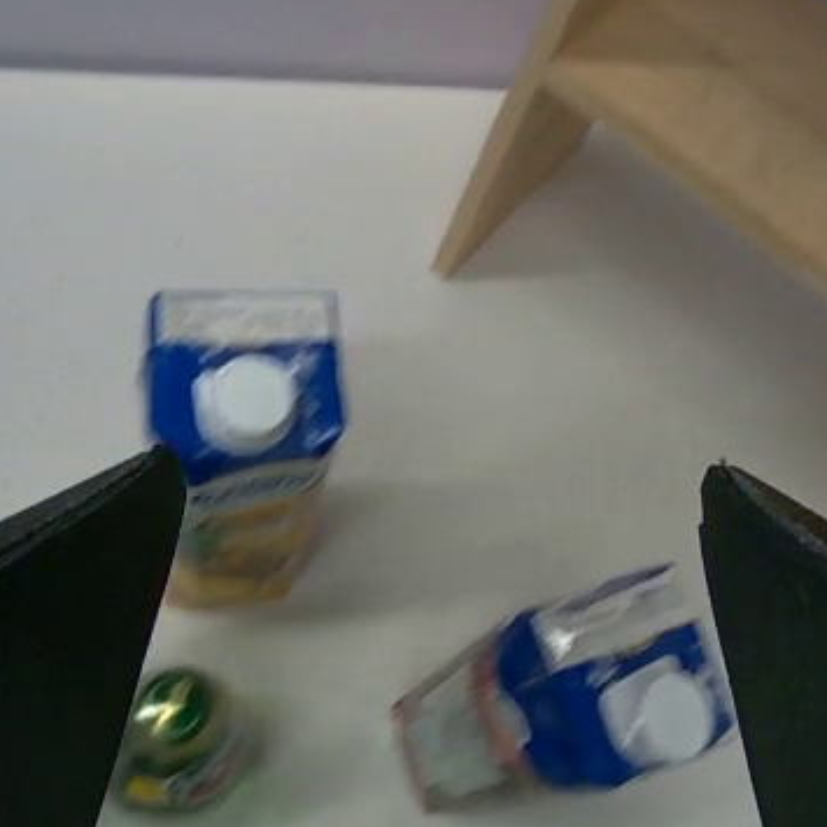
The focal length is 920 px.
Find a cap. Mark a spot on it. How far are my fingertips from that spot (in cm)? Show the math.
Where the fingertips would meet: at (437, 480), depth ≈ 14.9 cm
Cap: at (241, 399), depth ≈ 31.4 cm
Ahead = object depth − fingertip depth = 31.4 − 14.9 = 16.5 cm
Right of the fingertips ≈ -7.4 cm
Down from the fingertips ≈ -0.8 cm
Total distance = √(ahead² + right² + down²) = √(16.5² + (-7.4)² + (-0.8)²) = 18.1 cm
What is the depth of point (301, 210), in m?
0.643
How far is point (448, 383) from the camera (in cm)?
61.3
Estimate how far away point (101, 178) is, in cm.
60.9
